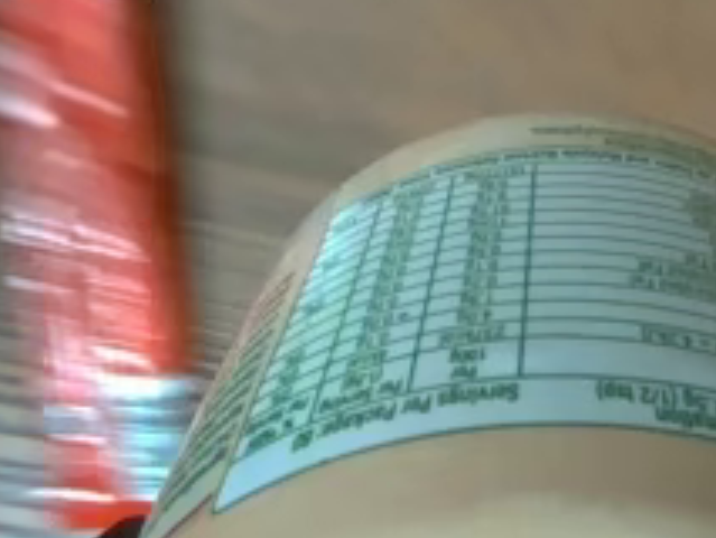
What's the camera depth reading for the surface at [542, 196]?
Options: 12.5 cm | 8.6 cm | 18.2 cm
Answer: 8.6 cm
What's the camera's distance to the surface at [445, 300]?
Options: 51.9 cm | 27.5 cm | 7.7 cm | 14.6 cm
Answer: 7.7 cm
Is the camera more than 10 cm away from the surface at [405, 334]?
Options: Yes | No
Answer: No
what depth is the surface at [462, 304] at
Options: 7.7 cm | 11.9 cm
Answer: 7.7 cm
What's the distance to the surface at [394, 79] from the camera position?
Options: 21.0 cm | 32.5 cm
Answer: 21.0 cm
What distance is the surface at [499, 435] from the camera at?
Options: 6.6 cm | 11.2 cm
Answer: 6.6 cm
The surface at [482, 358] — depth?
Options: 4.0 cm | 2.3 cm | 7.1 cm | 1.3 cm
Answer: 7.1 cm
